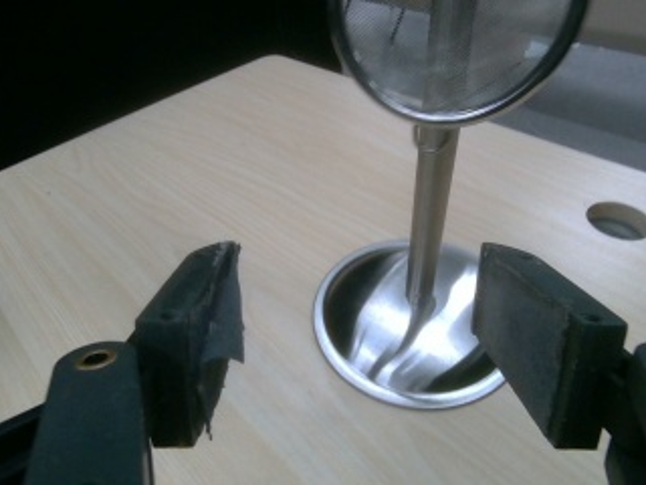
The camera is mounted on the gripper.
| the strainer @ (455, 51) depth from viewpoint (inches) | 7.1 |
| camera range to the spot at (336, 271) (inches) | 13.4 |
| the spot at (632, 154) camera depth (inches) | 63.6 |
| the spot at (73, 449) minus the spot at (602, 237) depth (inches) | -12.1 |
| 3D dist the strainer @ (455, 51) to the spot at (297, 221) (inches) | 9.3 |
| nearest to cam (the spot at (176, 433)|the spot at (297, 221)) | spot at (176, 433) |
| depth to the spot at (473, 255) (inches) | 13.5 |
